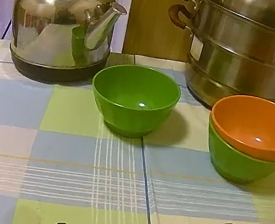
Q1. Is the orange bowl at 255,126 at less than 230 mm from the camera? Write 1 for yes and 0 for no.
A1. 0

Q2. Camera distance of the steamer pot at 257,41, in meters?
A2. 0.519 m

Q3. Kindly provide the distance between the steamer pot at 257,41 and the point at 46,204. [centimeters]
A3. 44.2 cm

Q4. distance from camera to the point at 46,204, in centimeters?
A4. 37.4 cm

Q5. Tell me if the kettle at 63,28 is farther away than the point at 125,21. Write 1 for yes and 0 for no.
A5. 0

